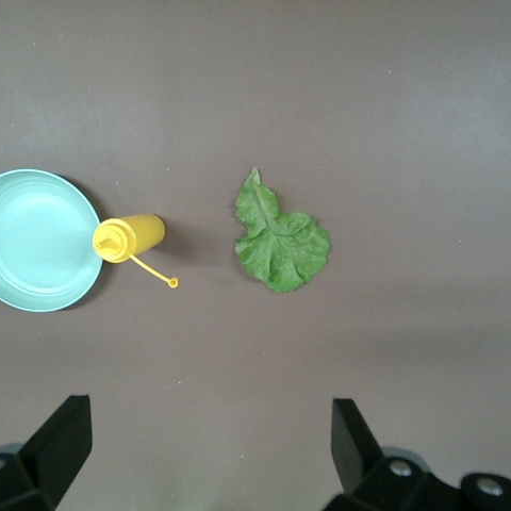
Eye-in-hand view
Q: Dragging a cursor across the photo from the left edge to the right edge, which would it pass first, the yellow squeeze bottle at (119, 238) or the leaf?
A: the yellow squeeze bottle
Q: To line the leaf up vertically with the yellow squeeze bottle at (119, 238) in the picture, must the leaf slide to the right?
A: no
